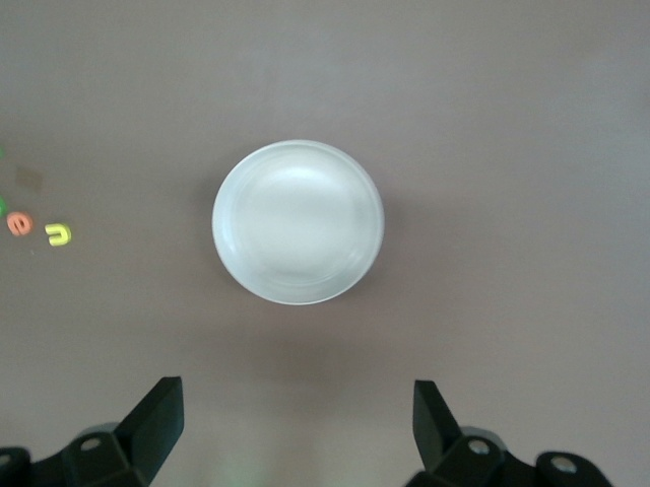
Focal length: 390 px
Lining my fingers up with the beige plate at (299, 221) takes a sideways move of 2 cm left.
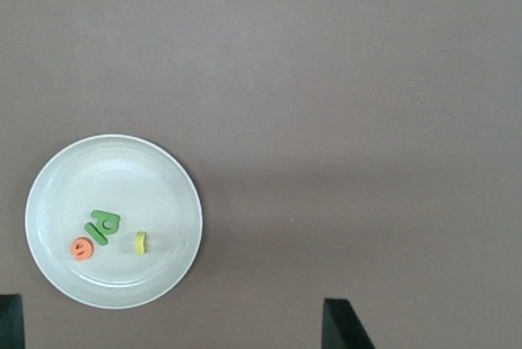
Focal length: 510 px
Lining my fingers up with the beige plate at (117, 167) takes a sideways move of 9 cm left.
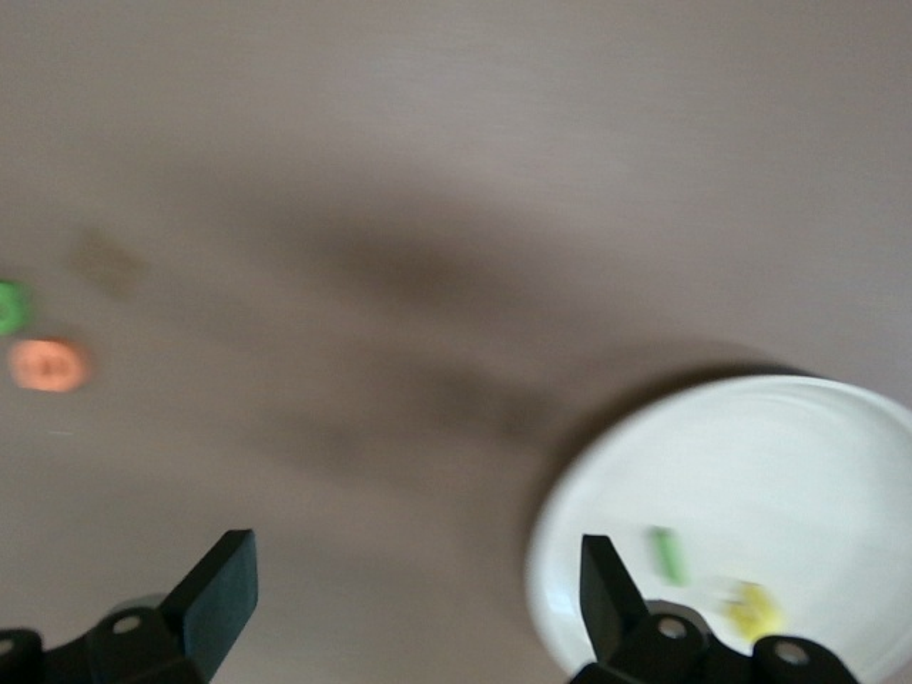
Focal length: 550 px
Lining my fingers up with the beige plate at (798, 442) takes a sideways move of 17 cm right.
